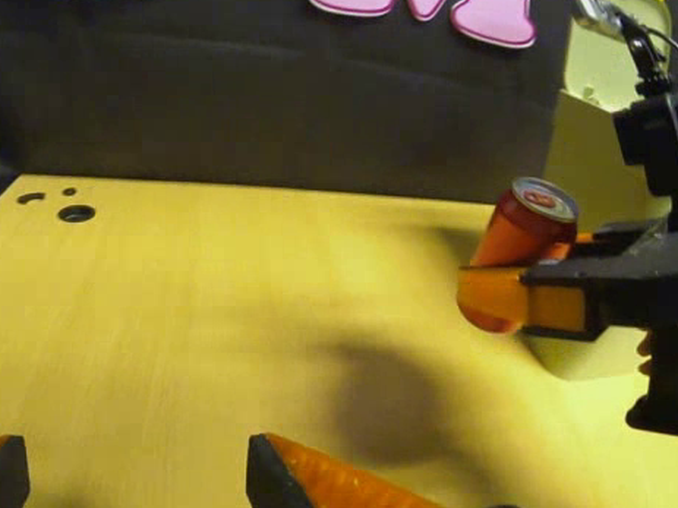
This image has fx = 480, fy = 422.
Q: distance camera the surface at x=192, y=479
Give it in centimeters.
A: 28.7 centimeters
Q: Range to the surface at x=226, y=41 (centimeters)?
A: 53.6 centimeters
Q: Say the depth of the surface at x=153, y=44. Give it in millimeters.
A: 510 millimeters
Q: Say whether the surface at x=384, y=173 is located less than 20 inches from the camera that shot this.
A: no
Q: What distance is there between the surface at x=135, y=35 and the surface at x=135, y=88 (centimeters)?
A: 8.7 centimeters
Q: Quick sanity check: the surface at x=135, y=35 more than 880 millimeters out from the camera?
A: no
